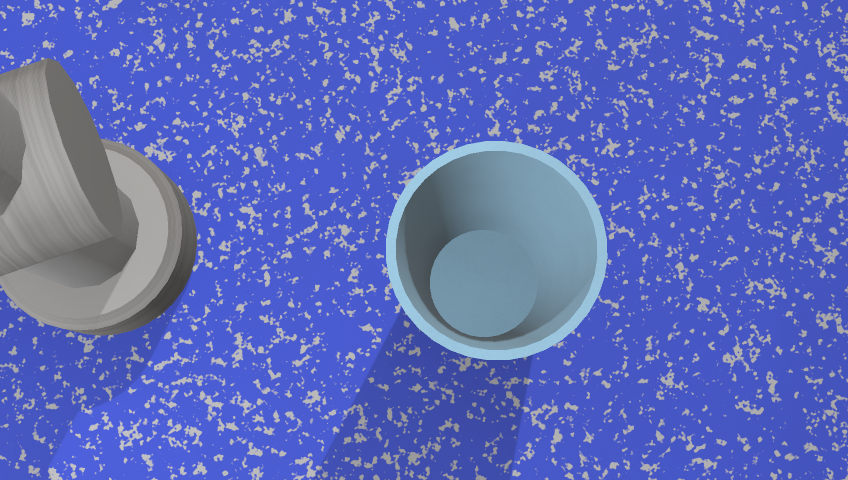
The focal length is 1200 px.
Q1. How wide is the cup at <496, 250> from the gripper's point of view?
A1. approximately 65 mm

